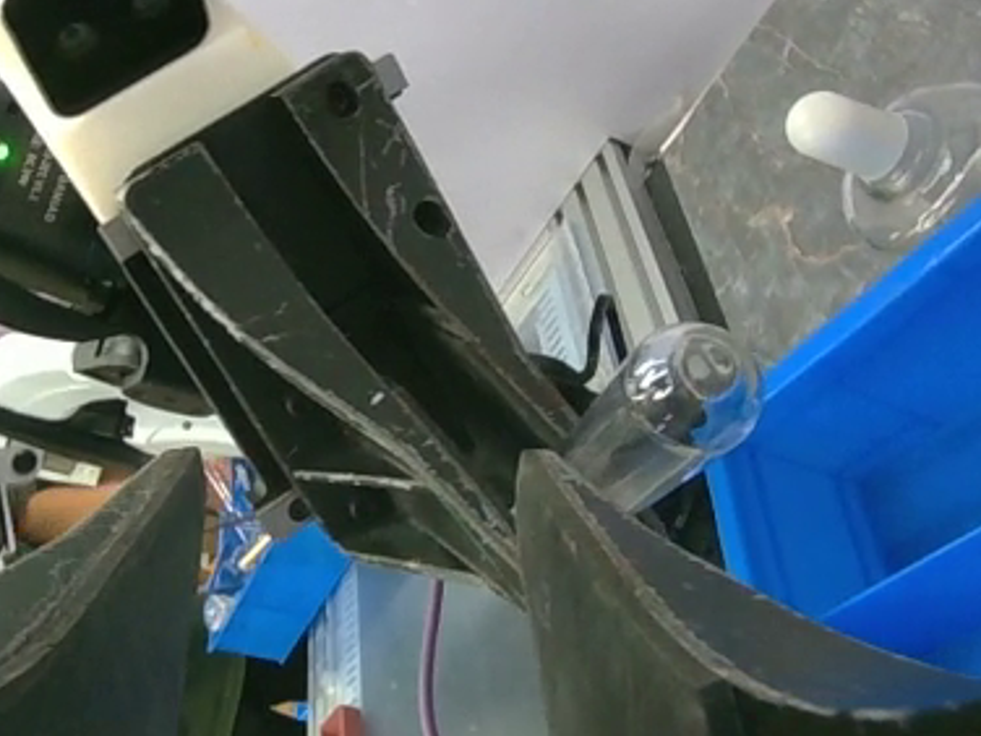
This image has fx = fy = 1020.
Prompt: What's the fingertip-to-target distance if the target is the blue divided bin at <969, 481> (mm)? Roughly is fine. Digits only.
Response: 355

